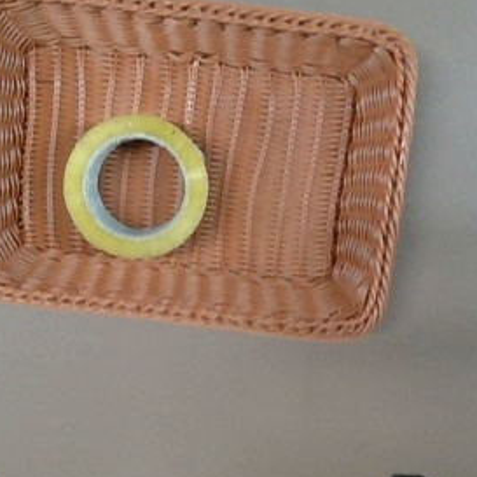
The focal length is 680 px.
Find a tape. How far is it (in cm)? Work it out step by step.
Location: (133, 243)
Edges: (63, 186), (207, 186)
Size in pixels = 207 - 63 = 144 px
Physical size: about 11.1 cm
Distance from the camera = focal length * physical size / size in pixels = 680 * 11.1 / 144 = 52.4 cm
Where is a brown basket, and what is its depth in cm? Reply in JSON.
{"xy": [296, 100], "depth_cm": 56.5}
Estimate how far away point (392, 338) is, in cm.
60.2
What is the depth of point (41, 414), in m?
0.61
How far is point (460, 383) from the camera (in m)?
0.61
